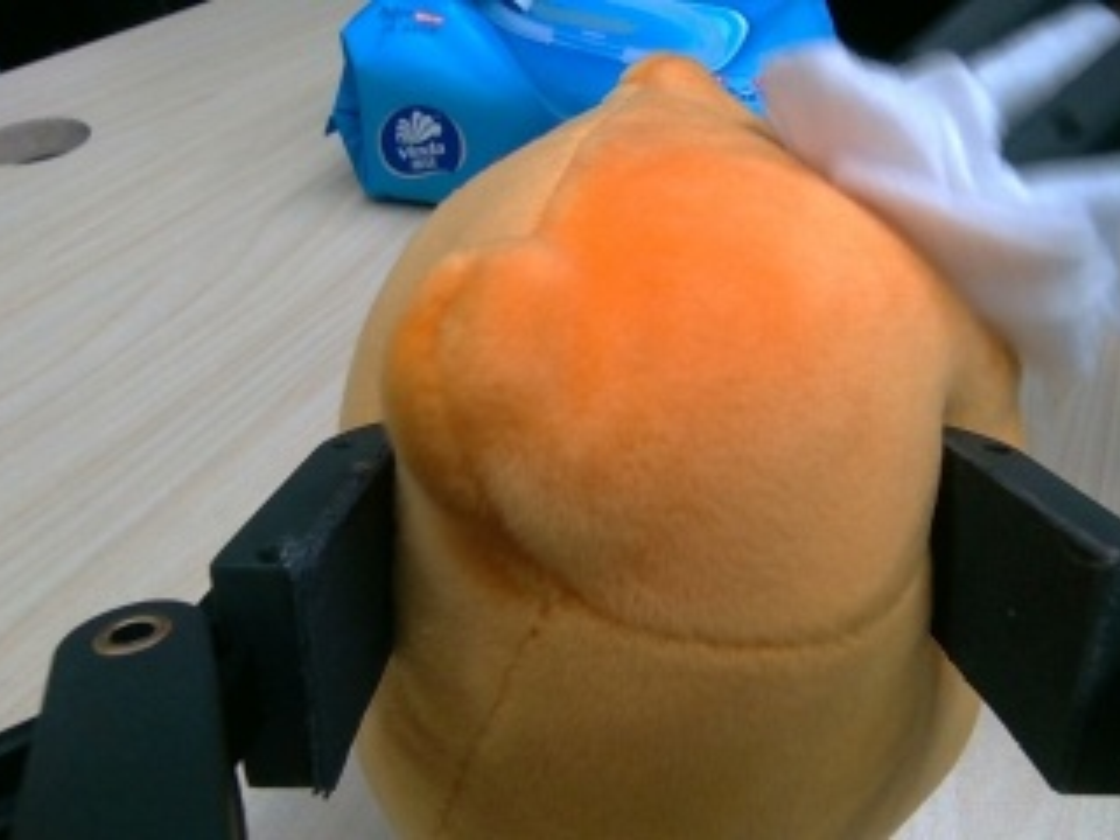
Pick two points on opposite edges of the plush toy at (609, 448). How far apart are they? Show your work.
Physical size ~ 5.5 cm
Endpoints: (397, 448), (939, 448)
Size in pixels = 939 - 397 = 542 px
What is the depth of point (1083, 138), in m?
0.087
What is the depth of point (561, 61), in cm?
27.9
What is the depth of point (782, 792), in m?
0.072
